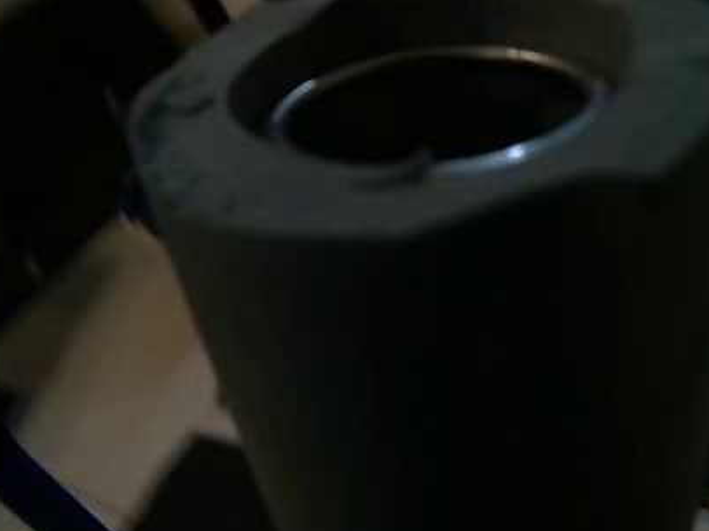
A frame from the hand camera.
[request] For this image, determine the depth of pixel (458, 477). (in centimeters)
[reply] approximately 7.2 cm
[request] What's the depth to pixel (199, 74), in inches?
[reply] approximately 3.4 in
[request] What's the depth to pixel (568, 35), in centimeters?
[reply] approximately 8.5 cm
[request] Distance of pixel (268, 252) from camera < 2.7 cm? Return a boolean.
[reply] false
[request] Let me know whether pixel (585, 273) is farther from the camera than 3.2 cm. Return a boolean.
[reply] true
